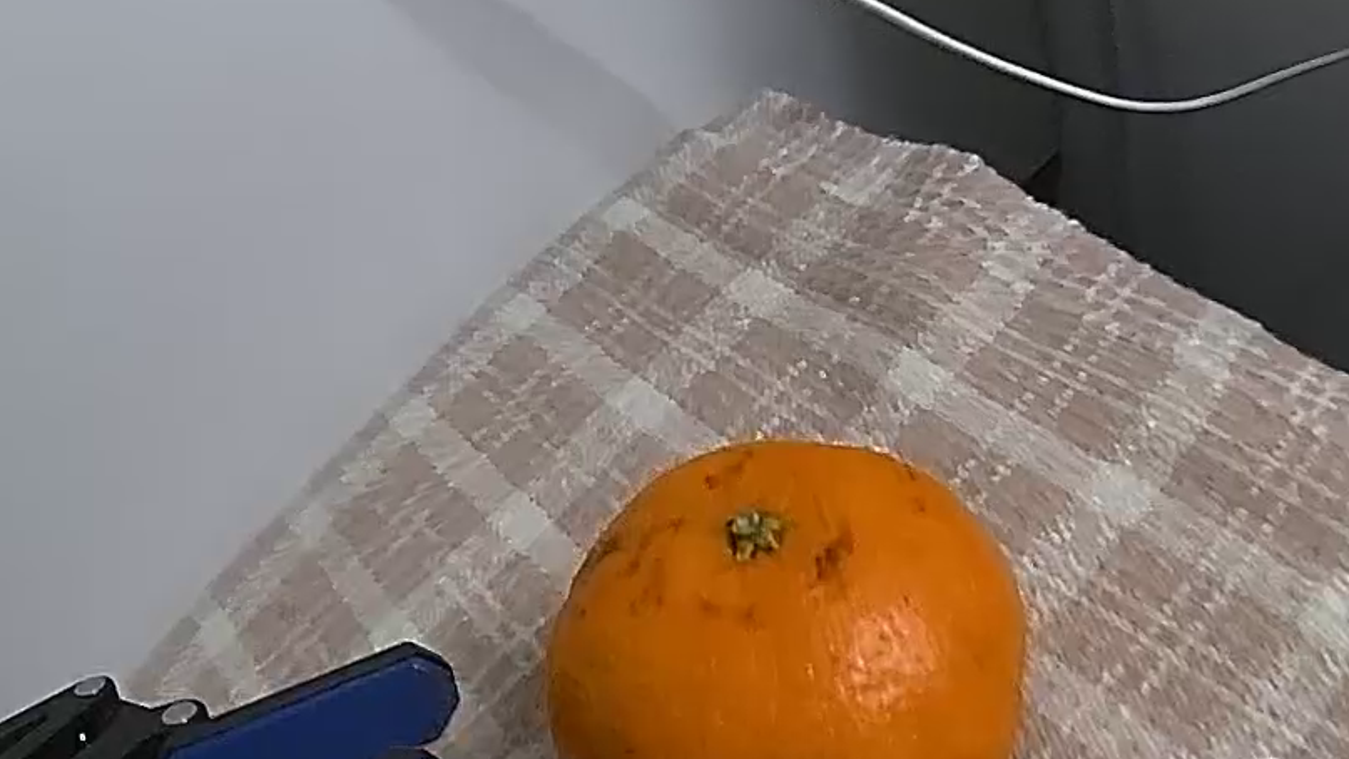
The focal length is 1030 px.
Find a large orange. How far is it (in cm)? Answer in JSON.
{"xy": [793, 644], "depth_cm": 13.0}
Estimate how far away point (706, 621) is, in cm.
13.3
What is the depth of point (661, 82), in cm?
27.2
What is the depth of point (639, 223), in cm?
25.7
